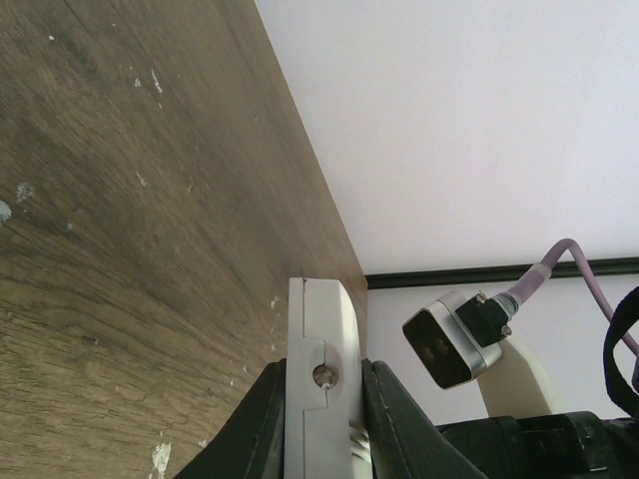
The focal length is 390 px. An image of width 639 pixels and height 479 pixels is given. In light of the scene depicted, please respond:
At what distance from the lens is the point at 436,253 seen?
2.943ft

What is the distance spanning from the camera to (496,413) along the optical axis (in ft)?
0.65

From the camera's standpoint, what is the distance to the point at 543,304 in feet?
2.85

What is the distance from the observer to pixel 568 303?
0.85 m

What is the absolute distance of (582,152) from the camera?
627mm

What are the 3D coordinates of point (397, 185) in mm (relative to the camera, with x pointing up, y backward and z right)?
(106, -716, 136)

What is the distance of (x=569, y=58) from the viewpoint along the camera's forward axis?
0.50m

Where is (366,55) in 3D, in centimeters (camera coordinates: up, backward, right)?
(24.8, -51.5, 5.7)

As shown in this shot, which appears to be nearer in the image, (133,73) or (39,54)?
(39,54)

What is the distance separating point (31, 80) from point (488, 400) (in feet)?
0.88

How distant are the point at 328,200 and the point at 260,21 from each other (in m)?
0.30

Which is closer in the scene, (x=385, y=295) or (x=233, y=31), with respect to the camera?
(x=233, y=31)

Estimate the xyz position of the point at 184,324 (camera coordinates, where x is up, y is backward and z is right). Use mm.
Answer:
(-55, -261, -93)

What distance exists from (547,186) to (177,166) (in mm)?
660

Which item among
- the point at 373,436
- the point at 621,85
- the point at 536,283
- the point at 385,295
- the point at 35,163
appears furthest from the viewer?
the point at 385,295

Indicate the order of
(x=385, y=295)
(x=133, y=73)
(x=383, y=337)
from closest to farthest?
(x=133, y=73)
(x=383, y=337)
(x=385, y=295)

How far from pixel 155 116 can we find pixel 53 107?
0.07m

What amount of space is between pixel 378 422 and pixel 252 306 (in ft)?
0.99

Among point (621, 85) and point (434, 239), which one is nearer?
point (621, 85)

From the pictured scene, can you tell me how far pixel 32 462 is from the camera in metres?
0.16

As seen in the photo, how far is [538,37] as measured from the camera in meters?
0.48

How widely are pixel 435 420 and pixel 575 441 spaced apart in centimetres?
71.7

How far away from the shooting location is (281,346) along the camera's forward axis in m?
0.41
